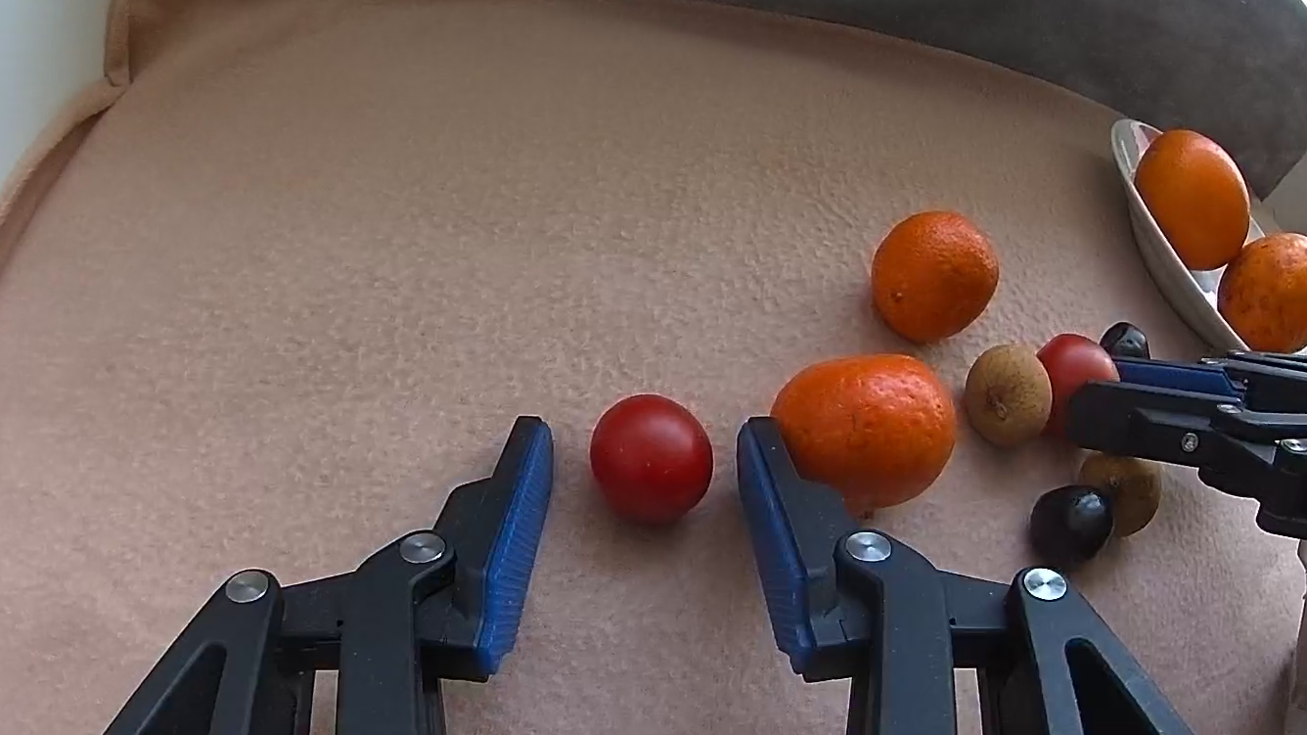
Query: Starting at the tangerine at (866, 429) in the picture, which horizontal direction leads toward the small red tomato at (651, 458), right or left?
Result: left
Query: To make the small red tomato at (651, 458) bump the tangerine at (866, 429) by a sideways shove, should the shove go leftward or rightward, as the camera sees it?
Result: rightward
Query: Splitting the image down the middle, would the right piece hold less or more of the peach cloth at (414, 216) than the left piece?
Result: less
